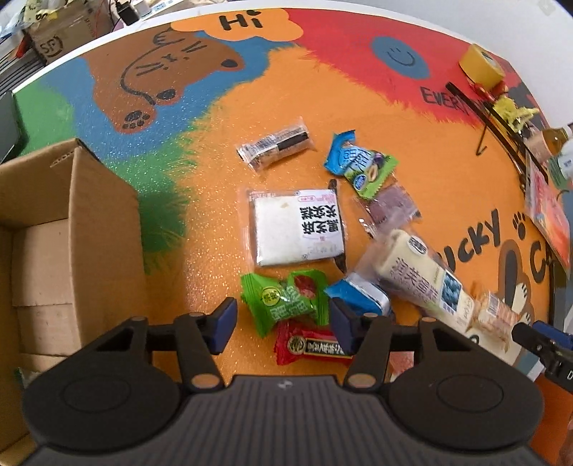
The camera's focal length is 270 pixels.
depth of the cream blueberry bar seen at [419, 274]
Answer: 18.0 centimeters
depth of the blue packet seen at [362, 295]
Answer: 18.2 centimeters
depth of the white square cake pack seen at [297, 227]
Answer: 18.6 centimeters
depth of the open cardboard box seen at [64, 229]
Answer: 17.2 centimeters
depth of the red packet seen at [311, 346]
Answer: 18.0 centimeters
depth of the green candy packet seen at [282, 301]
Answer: 17.4 centimeters
